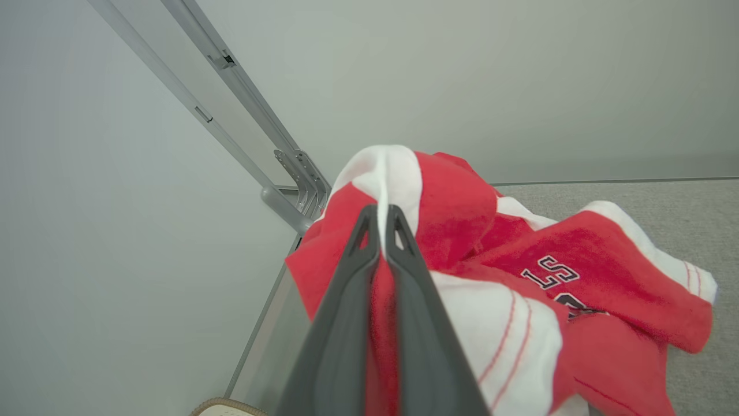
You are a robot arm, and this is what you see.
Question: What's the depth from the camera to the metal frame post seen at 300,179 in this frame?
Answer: ~768 millimeters

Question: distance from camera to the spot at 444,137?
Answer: ~560 millimeters

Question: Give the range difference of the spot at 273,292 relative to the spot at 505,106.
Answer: ~200 millimeters

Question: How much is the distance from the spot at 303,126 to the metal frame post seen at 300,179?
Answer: ~167 millimeters

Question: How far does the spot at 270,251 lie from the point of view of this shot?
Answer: ~666 millimeters

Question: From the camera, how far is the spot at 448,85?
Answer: ~476 millimeters

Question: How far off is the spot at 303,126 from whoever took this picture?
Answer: ~655 millimeters

